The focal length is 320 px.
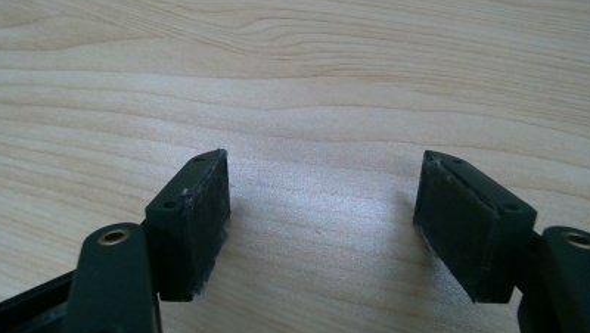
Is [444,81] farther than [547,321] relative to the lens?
Yes

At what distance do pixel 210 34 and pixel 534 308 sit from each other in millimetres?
149

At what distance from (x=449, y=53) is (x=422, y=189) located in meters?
0.084

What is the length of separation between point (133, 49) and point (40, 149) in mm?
56

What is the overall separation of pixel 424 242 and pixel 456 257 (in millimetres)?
30

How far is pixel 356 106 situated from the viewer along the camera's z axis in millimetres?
128

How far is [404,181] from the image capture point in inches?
4.47

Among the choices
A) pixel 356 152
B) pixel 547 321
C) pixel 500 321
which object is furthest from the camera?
pixel 356 152

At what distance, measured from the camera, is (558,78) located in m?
0.136

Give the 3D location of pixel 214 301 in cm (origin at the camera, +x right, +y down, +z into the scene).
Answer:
(-2.4, 4.0, 9.6)

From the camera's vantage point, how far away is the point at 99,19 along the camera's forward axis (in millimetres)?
152

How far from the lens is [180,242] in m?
0.066

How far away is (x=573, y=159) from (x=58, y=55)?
0.705 feet

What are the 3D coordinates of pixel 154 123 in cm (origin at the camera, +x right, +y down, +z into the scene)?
(-5.4, -1.7, 12.4)

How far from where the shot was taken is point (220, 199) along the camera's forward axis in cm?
8.5

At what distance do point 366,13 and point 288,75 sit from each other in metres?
0.055

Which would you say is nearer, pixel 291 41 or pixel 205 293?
pixel 205 293

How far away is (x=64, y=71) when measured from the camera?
0.136 m

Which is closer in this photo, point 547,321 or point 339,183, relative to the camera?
point 547,321

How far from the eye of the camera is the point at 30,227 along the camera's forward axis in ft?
0.346

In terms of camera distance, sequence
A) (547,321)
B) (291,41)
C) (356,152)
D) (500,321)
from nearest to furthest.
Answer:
(547,321), (500,321), (356,152), (291,41)

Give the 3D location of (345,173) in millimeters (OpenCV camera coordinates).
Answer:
(18, 2, 115)

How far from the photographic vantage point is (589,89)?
0.133 metres
